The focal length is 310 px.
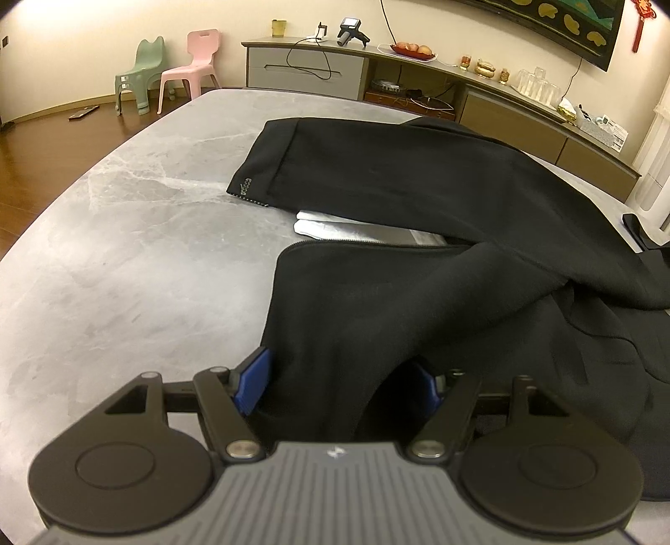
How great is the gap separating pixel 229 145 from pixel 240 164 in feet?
0.189

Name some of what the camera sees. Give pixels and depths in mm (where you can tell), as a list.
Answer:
- long low sideboard (494,105): 1198 mm
- red hanging decoration (643,16)
- black garment (440,260)
- brown wooden floor (37,154)
- grey marble worktop (125,234): 242 mm

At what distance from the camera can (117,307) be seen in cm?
19.4

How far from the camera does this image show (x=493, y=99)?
1.198m

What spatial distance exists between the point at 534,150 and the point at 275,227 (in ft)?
5.344

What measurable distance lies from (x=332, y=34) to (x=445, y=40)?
2.110 feet

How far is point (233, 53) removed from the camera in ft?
5.131

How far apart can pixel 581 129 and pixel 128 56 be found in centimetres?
323.7

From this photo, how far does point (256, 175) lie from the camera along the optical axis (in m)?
0.280

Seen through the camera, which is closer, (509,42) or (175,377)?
(175,377)

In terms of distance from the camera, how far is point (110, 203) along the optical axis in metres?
0.270

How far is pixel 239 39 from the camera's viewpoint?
1488 millimetres

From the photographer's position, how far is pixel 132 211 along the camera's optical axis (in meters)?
0.263

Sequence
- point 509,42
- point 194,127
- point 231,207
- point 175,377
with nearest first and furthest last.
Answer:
point 175,377 → point 231,207 → point 194,127 → point 509,42

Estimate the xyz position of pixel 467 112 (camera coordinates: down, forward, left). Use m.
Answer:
(-0.854, 1.274, -0.643)

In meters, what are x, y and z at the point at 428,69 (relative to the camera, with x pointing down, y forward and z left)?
(-1.068, 1.232, -0.450)

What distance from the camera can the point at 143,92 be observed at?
1.561 metres

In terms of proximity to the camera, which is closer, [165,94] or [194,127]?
[194,127]
